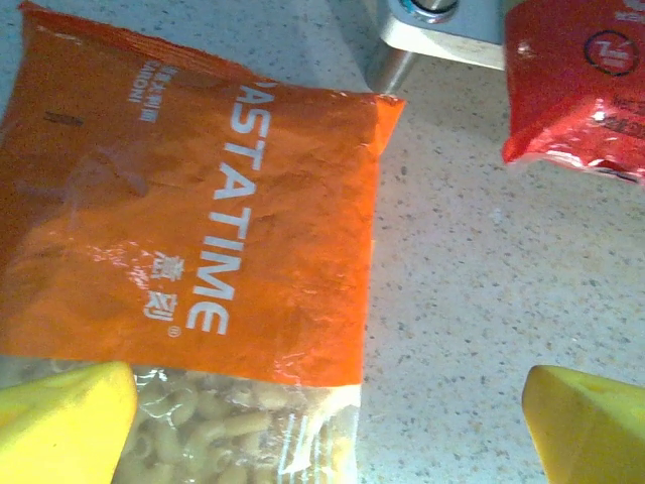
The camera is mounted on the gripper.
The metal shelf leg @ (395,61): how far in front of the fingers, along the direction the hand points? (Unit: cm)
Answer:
It's 16.6cm.
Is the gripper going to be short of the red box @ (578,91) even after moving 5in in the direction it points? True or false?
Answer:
false
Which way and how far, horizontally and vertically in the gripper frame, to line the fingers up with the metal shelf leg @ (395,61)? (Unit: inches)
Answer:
Move 1.4in to the right and 2.5in up.
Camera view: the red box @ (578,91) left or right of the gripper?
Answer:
I'd say right.
